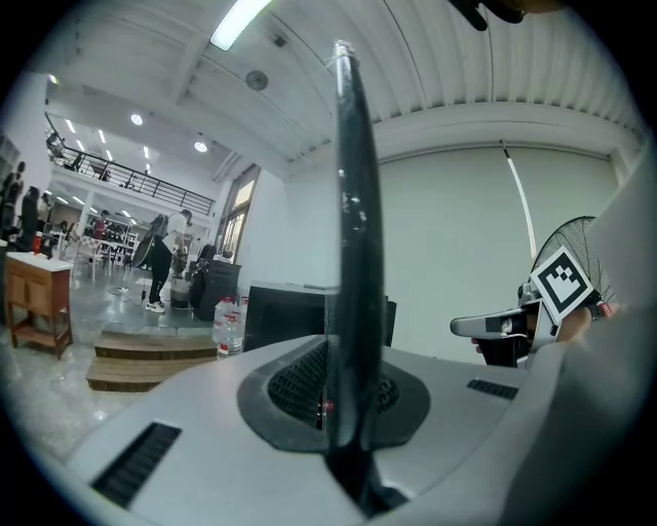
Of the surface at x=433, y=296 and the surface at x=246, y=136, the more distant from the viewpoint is the surface at x=246, y=136.
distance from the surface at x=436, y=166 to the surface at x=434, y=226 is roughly 2.5ft
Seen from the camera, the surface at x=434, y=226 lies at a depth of 4.4ft.
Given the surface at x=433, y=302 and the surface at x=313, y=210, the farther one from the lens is the surface at x=313, y=210.
